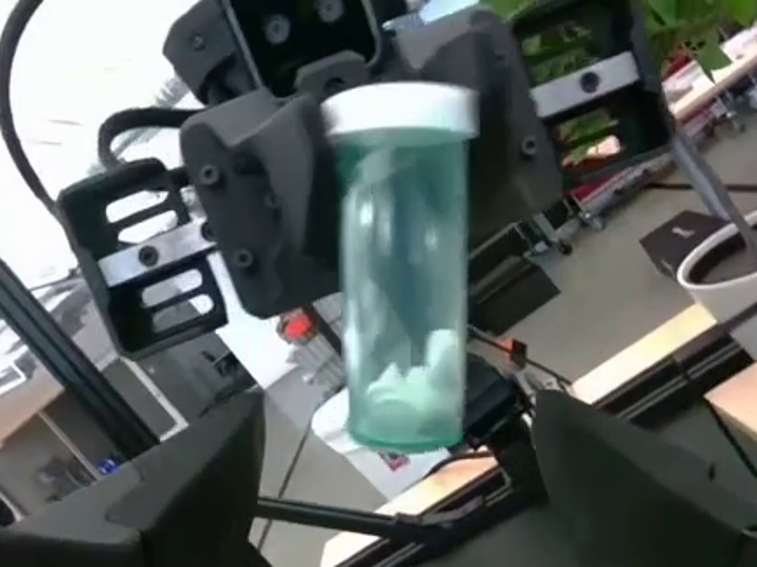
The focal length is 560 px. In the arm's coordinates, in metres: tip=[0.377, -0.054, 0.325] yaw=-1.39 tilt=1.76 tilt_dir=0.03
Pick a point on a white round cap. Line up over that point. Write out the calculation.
White round cap: at (401, 112)
Going straight down, the gripper lands at: (398, 411)
Error right in the image: about 0.032 m
Error up in the image: about -0.007 m, after correcting for the viewing angle (in raw pixels, the point is above the landing spot)
Image right, in the arm's axes = (cos(yaw), sin(yaw)) = (cos(-1.39), sin(-1.39)) = (0.180, -0.984)
Image up, in the arm's axes = (-sin(yaw), cos(yaw)) = (0.984, 0.180)
Move = error right * image right + error up * image up = 0.032 * (0.180, -0.984) + (-0.007) * (0.984, 0.180) = (-0.001, -0.033) m
Goal = tip + move = (0.377, -0.054) + (-0.001, -0.033) = (0.376, -0.087) m
Distance to move = sqrt((-0.001)^2 + (-0.033)^2) = 0.033 m
Lined up already (within 0.02 m)? 0.033 >= 0.02, so no
